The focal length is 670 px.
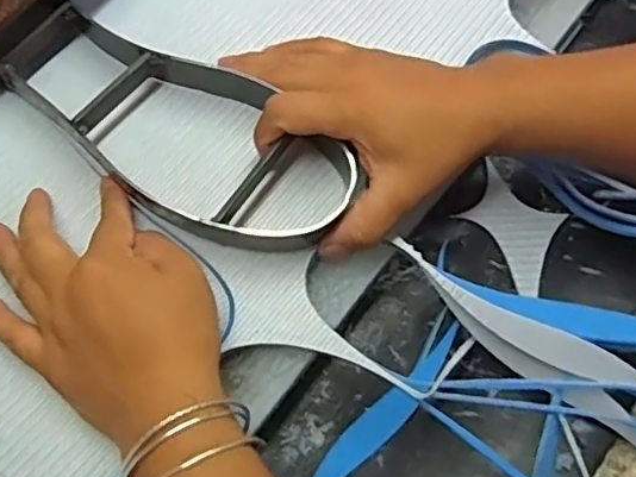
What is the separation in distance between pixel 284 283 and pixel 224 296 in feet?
0.111

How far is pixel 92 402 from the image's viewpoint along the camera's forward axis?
325 mm

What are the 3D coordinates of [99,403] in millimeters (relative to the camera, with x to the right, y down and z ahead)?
(-106, 79, 321)

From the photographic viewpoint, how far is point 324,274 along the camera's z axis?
0.394 m

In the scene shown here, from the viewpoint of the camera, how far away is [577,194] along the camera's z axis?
42.4cm

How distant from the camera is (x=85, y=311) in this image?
314mm

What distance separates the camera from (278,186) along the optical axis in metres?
0.399

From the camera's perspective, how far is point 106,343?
1.014ft

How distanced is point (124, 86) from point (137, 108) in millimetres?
27

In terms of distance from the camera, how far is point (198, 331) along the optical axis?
32.2 cm

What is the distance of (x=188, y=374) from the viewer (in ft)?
1.007

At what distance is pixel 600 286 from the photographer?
43.4 cm

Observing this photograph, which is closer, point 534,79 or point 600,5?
point 534,79

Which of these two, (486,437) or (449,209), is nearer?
(486,437)

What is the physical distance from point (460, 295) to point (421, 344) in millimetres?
47

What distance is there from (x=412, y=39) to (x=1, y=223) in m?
0.283

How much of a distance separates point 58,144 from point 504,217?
0.284 meters

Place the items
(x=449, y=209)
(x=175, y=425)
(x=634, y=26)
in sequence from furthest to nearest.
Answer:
(x=634, y=26) > (x=449, y=209) > (x=175, y=425)

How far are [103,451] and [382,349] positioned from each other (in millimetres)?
168

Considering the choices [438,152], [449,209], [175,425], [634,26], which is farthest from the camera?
[634,26]

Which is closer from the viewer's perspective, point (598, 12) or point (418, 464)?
point (418, 464)

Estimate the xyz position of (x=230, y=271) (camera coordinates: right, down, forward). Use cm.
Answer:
(-5.0, 1.8, 38.1)

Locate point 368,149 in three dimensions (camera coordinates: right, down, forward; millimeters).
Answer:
(26, -49, 366)
